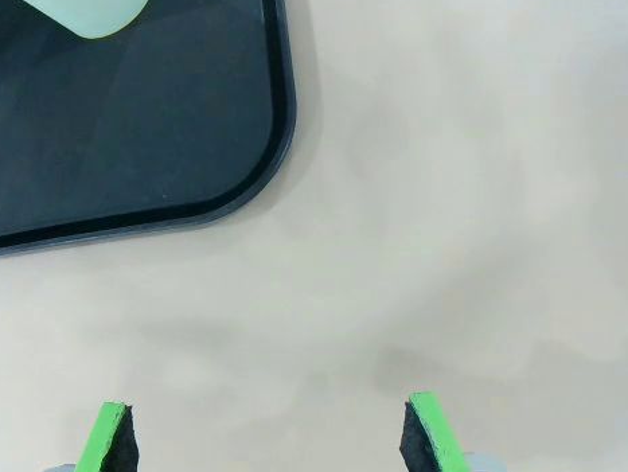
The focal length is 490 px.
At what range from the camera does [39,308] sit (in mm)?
261

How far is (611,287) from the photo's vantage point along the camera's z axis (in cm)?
22.1

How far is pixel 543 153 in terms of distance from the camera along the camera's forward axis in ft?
0.77

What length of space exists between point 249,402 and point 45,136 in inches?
8.11

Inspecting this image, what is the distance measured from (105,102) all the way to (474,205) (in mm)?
216

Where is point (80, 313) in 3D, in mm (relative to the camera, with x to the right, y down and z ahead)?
(-135, 44, 257)

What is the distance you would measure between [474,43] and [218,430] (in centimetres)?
25.1

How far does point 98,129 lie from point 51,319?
0.386 ft

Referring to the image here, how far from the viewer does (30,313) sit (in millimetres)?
262

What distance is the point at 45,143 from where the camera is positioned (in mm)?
271

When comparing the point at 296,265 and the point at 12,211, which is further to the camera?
the point at 12,211

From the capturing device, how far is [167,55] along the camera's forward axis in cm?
26.5

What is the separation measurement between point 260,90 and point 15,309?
201mm

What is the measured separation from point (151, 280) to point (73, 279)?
5.3 centimetres

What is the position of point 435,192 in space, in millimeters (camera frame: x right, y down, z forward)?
(61, -22, 239)

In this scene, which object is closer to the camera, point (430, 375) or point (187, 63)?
point (430, 375)

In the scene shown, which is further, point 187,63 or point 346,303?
point 187,63

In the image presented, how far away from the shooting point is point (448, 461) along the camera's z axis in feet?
0.32

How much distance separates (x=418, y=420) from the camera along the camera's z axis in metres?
0.11

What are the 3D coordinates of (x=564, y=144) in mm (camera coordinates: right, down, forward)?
(133, -50, 233)

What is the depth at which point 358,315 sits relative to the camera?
23.7 centimetres
